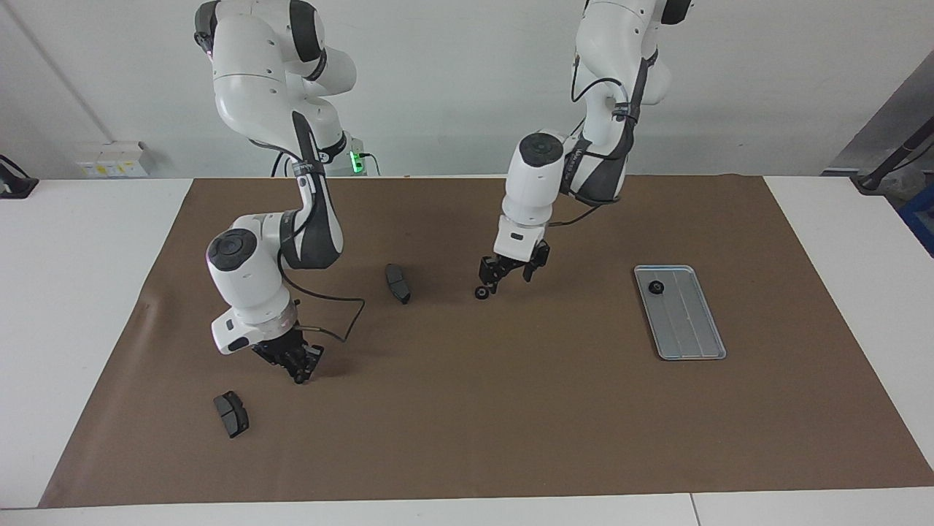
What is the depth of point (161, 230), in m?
1.115
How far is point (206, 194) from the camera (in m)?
1.192
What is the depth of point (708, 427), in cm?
86.1
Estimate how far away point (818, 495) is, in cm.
79.8
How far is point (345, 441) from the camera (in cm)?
83.2
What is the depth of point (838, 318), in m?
1.012
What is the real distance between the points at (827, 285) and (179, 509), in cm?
142.4
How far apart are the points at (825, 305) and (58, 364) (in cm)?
165.7
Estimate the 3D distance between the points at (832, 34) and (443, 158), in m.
1.520
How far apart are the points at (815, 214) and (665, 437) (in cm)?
80.7
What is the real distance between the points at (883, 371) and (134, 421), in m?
1.506
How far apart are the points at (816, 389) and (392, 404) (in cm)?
85.8
